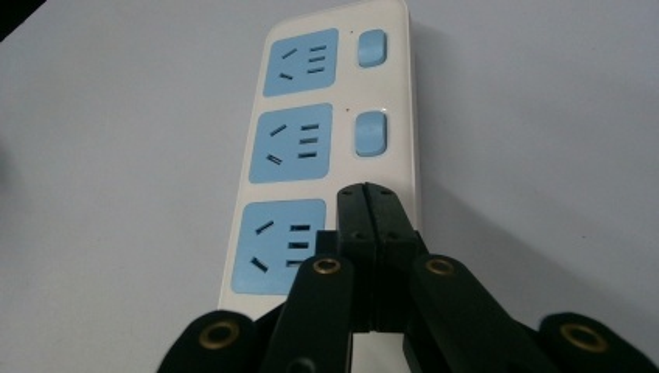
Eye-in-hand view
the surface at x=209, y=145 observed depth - 19.3 cm
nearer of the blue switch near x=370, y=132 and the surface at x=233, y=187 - the blue switch near x=370, y=132
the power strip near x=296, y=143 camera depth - 13.6 cm
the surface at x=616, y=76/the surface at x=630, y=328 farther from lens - the surface at x=616, y=76
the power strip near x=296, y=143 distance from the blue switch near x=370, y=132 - 3.1 cm
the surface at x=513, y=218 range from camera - 12.6 cm
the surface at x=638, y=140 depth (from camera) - 12.2 cm
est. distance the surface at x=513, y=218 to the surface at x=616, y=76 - 7.2 cm
